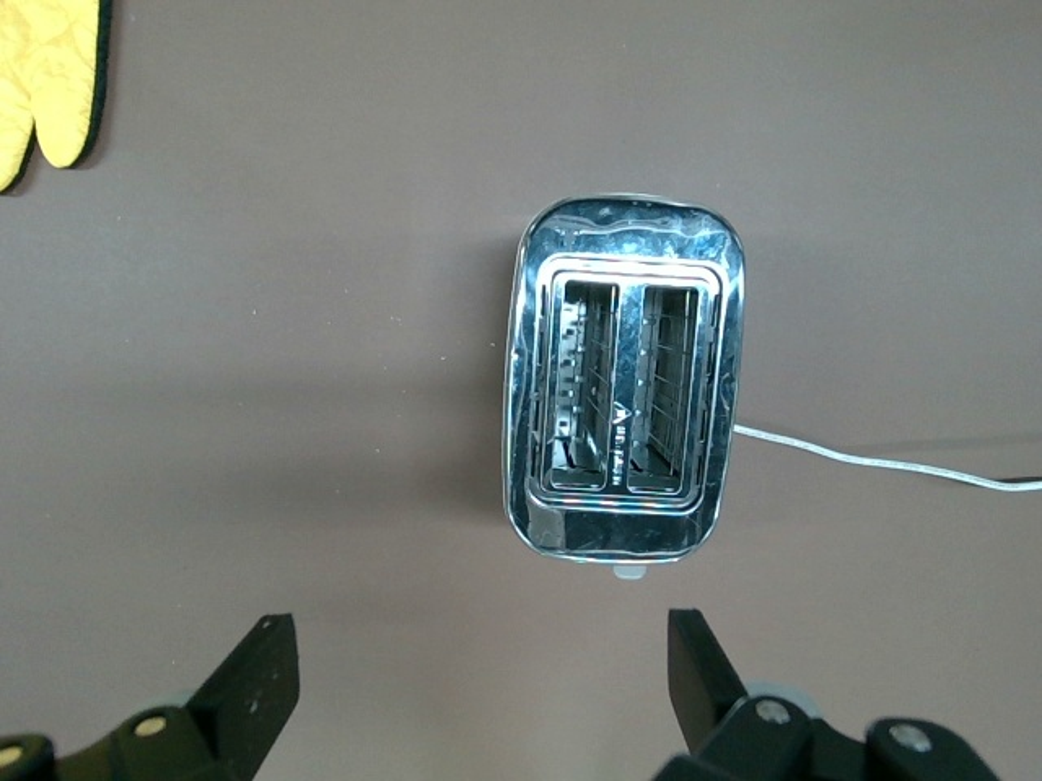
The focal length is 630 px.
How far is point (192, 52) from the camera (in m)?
0.555
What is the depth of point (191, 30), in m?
0.553
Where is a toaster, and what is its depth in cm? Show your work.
Location: (629, 399)
Opposite edges: (605, 562), (637, 196)
Apparent span = sqrt((637 - 605)^2 + (562 - 196)^2) = 367 px
Real span ≈ 24.7 cm
Depth = focal length * real span / apparent span = 630 * 24.7 / 367 = 42.4 cm
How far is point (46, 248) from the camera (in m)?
0.574
